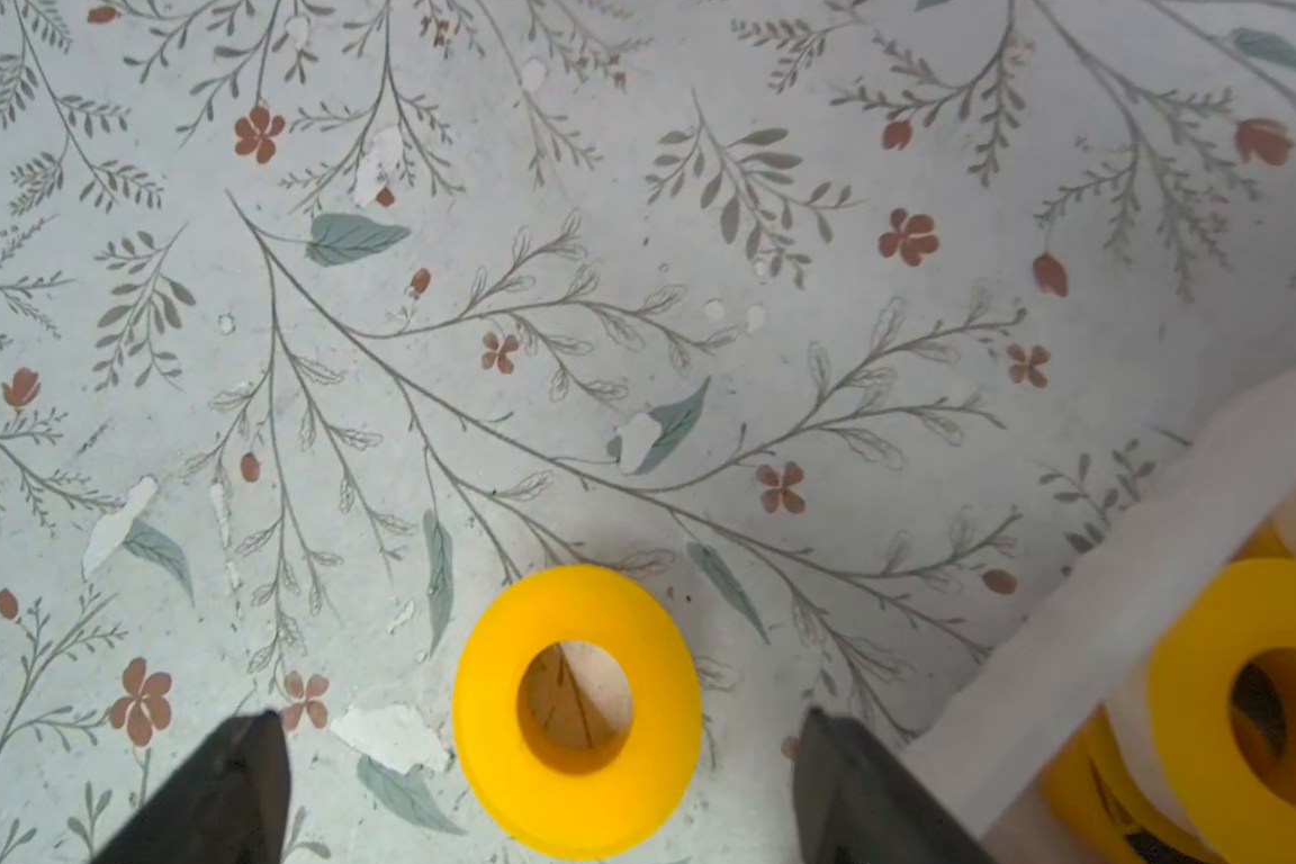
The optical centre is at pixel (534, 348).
Operator: Where in 3D space is the yellow sealing tape spool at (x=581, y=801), relative to the camera? Use the camera axes x right, y up, z forward and give the answer in cm.
Robot: (1.0, -9.9, 17.1)
